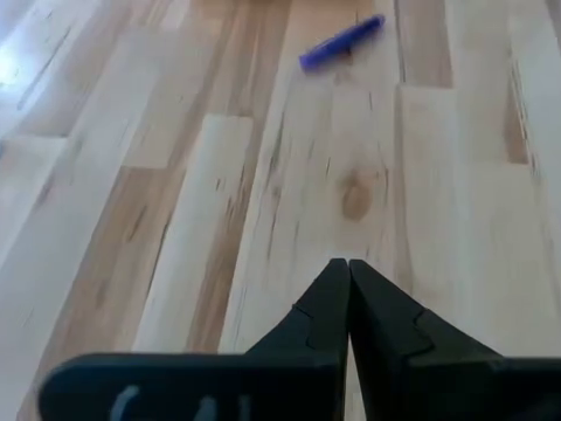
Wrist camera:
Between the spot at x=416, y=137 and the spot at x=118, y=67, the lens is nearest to the spot at x=416, y=137.
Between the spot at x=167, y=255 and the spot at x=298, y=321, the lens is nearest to the spot at x=298, y=321.
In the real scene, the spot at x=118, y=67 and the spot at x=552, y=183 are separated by 32.1 cm, point to point.
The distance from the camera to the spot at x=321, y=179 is 23.9 cm.
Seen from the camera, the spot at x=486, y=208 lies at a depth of 22.0 cm.
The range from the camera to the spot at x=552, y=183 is 22.4 cm.
